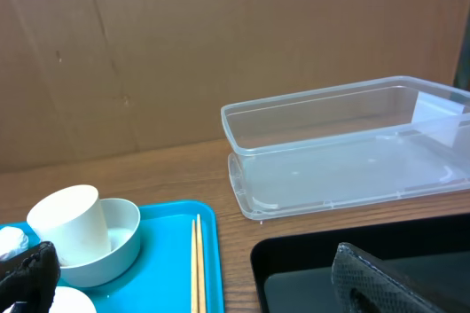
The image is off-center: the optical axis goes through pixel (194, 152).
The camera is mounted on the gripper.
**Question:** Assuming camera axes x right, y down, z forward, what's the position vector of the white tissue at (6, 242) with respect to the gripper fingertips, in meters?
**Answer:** (-0.247, 0.084, 0.280)

